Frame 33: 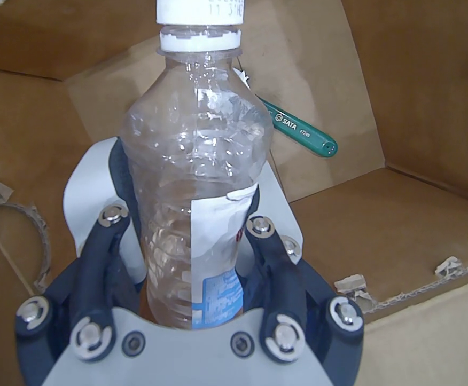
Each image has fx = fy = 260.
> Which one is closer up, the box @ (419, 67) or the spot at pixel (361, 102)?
The box @ (419, 67)
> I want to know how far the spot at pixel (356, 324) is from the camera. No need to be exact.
About 78 millimeters
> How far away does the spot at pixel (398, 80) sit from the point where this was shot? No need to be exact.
About 240 millimeters
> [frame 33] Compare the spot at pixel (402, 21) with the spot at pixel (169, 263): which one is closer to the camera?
The spot at pixel (169, 263)
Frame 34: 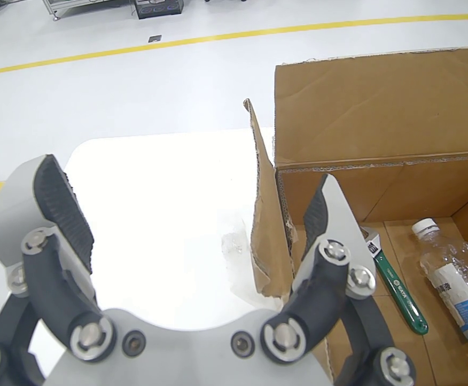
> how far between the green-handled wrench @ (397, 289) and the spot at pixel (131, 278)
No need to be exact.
About 394 millimeters
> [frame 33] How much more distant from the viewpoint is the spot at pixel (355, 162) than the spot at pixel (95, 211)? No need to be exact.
About 217 millimeters
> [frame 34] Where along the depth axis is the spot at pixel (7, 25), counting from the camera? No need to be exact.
About 2500 millimeters
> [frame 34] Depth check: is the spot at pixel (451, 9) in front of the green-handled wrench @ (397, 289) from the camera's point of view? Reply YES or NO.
NO
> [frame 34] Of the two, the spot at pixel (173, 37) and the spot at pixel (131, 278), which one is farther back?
The spot at pixel (173, 37)
